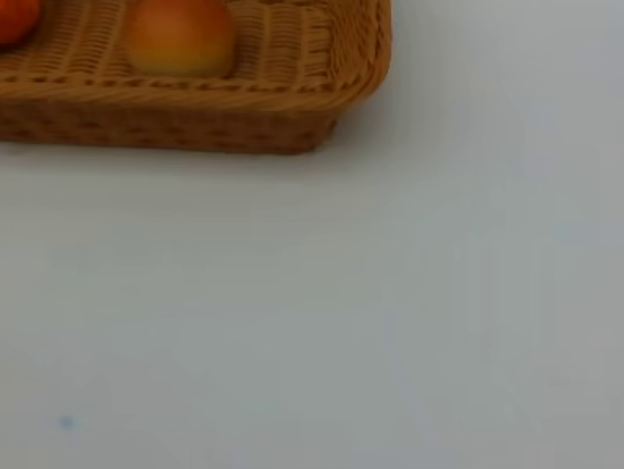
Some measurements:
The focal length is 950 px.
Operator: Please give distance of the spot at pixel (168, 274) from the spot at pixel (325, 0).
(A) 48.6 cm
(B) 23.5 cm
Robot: B
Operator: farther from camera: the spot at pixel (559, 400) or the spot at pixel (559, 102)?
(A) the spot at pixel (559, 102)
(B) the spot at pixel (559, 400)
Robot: A
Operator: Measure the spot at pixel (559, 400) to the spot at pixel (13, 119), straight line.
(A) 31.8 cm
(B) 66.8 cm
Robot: A
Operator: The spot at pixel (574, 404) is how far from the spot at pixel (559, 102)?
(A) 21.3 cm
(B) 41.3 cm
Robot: A
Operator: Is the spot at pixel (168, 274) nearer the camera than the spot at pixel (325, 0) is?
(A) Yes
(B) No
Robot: A
